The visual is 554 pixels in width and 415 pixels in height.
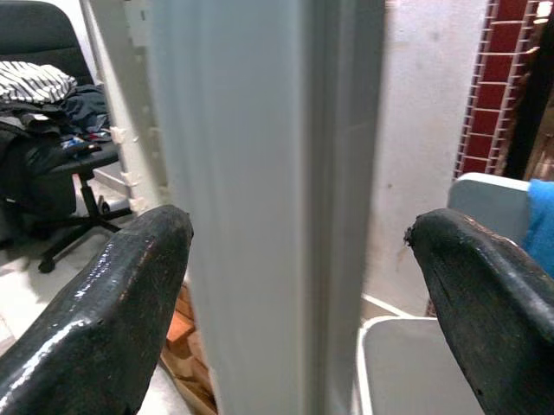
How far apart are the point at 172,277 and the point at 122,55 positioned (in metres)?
0.95

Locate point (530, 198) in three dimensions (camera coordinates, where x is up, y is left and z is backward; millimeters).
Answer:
(7, -390, -525)

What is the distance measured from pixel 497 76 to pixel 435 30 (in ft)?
0.55

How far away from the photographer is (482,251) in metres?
0.07

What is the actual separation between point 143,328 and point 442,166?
888mm

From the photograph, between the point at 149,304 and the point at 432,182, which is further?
the point at 432,182

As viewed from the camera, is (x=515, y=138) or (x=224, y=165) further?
(x=515, y=138)

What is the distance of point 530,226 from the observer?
21.01 inches

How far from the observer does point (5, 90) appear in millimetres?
1288

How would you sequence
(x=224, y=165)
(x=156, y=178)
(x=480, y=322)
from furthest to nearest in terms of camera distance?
(x=156, y=178), (x=224, y=165), (x=480, y=322)

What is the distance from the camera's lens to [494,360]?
0.07 meters

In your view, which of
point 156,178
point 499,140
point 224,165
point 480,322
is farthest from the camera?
point 156,178

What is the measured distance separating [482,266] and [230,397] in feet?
0.95

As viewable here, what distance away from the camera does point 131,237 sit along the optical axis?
0.07 metres

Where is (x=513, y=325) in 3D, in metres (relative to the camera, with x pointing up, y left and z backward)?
(-0.022, -0.042, -0.060)

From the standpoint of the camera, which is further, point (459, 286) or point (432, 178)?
point (432, 178)

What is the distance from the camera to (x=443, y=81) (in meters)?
0.77

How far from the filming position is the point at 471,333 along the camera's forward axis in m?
0.07

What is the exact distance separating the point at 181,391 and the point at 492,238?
40.63 inches

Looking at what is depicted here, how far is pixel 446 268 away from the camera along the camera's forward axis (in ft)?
0.27

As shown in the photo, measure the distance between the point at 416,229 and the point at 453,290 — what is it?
0.93 inches

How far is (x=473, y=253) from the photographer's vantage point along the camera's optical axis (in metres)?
0.07

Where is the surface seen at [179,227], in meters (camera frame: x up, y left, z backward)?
(-0.006, 0.025, -0.089)
